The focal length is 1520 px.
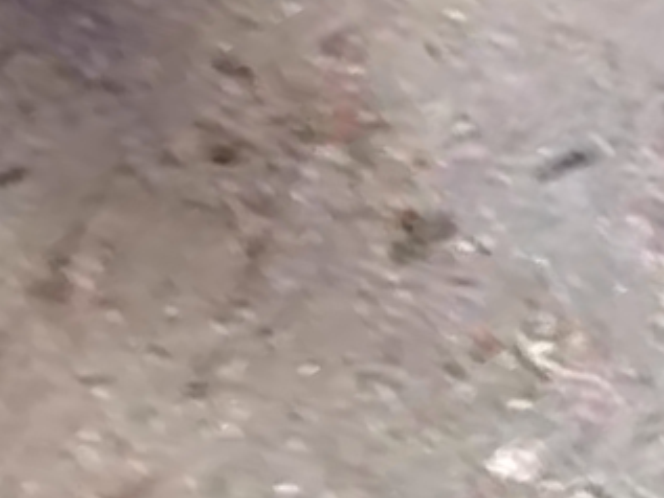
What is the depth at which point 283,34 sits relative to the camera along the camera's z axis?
53.2 centimetres

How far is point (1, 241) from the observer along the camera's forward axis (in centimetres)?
51.0

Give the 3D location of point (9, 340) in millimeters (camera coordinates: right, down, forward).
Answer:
(-98, 28, 490)

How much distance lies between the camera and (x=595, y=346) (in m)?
0.459

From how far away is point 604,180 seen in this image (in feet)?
1.587

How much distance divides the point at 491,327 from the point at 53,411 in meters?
0.133

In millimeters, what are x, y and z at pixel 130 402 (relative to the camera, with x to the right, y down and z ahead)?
(-59, 46, 472)

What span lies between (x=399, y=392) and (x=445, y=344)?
0.021 m

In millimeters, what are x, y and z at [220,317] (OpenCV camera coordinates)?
(-34, 21, 483)

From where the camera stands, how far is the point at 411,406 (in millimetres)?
459

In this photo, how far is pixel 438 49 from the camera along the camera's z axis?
0.516m

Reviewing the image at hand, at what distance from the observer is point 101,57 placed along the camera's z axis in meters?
0.537

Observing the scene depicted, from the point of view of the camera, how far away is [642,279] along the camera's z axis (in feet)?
1.531

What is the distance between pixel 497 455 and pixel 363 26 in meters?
0.163

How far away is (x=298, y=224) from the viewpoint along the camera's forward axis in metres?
0.495

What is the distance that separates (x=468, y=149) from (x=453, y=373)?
79 millimetres
